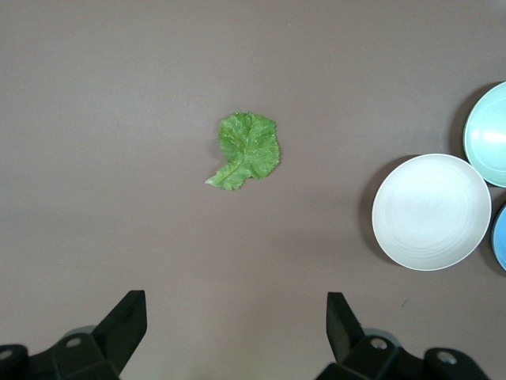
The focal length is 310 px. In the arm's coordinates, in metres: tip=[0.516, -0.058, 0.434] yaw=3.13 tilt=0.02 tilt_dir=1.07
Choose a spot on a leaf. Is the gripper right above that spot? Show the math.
Leaf: pixel (247, 136)
Spot straight below the gripper: (252, 202)
Gap right in the picture ≈ -0.006 m
Gap up in the picture ≈ 0.127 m
Picture right, in the arm's axes = (cos(yaw), sin(yaw)) = (cos(3.13), sin(3.13)) = (-1.000, 0.012)
Picture up, in the arm's axes = (-sin(yaw), cos(yaw)) = (-0.012, -1.000)
Move = gap right × picture right + gap up × picture up = -0.006 × (-1.000, 0.012) + 0.127 × (-0.012, -1.000) = (0.004, -0.127) m
Target = tip + move = (0.516, -0.058) + (0.004, -0.127) = (0.520, -0.185) m
Length of the move = √(0.004² + (-0.127)²) = 0.127 m
Lined up (within 0.02 m)? 0.127 ≥ 0.02, so no
